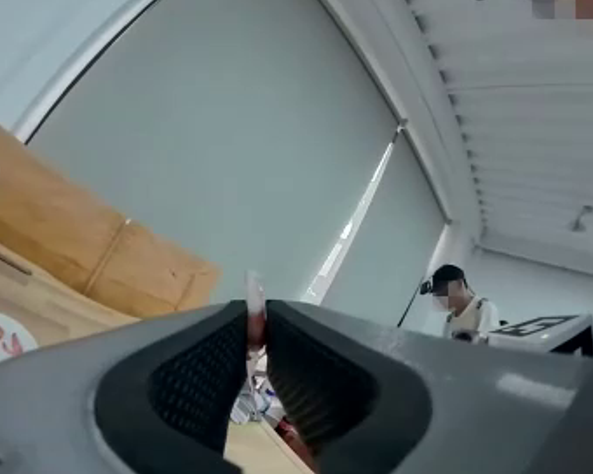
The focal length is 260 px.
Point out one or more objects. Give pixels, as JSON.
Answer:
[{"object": "thin pink strip", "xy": [253, 293]}]

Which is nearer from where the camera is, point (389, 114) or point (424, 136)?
point (389, 114)

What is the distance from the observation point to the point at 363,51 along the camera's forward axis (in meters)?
1.47

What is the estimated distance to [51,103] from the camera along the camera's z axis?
57.5cm

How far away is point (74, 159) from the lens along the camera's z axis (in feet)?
2.30

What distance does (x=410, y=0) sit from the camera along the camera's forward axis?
126.4 centimetres

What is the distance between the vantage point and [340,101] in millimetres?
1488

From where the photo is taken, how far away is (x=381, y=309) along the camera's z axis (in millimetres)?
2490

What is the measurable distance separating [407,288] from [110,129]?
288.6 cm

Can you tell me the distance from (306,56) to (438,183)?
1988 millimetres

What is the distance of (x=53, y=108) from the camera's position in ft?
1.96

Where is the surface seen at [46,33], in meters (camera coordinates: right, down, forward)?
(-0.726, -0.553, 0.409)

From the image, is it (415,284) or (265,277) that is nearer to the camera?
(265,277)

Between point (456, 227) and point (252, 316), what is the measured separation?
3.66 metres

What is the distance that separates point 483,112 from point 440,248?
174.4 centimetres

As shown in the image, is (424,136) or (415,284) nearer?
(424,136)

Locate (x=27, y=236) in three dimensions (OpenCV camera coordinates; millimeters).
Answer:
(-744, 42, 530)

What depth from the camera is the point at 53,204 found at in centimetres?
56.1
